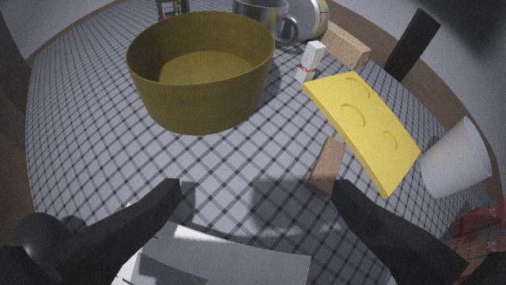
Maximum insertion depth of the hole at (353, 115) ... 0.4 centimetres
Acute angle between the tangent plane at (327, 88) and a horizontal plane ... 0 degrees
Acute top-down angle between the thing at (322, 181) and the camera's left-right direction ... 59 degrees
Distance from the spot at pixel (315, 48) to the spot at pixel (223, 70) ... 10.0 centimetres
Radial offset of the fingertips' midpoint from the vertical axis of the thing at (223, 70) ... 12.5 centimetres
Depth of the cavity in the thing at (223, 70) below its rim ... 5.4 centimetres
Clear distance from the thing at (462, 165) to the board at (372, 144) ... 0.8 centimetres
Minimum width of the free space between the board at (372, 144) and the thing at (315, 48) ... 0.3 centimetres
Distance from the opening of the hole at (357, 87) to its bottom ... 0.4 centimetres
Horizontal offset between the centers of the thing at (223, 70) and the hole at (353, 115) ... 16.0 centimetres
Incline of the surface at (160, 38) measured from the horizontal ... 89 degrees
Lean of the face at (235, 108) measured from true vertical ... 1 degree
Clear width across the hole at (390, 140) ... 2.5 centimetres
